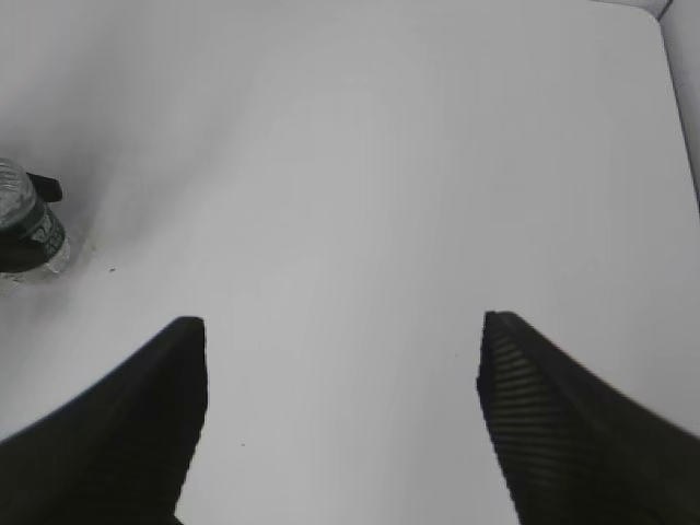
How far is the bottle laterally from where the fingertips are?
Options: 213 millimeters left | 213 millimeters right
213 millimeters left
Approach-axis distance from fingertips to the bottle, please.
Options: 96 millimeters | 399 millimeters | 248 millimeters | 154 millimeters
248 millimeters
